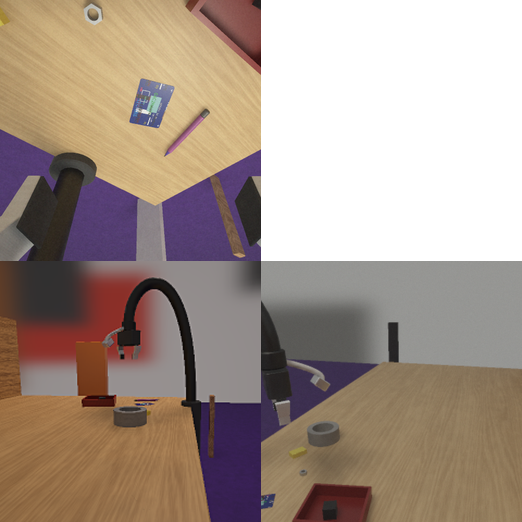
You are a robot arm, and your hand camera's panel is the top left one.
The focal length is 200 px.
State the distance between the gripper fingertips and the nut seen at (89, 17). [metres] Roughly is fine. roughly 0.22 m
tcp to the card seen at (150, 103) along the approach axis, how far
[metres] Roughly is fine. roughly 0.21 m
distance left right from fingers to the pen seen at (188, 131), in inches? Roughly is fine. right 3 in
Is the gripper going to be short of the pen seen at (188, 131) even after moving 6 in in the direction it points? yes
